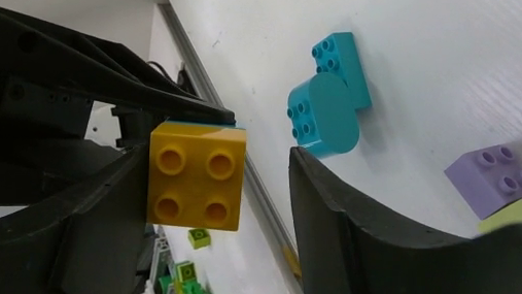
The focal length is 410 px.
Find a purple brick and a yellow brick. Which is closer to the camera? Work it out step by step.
Purple brick: pixel (489, 176), depth ≈ 21.0 cm
Yellow brick: pixel (197, 160), depth ≈ 13.3 cm
Comparison: 13.3 < 21.0
Closer: yellow brick
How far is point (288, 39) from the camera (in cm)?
42.0
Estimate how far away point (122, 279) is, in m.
0.109
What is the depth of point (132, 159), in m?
0.124
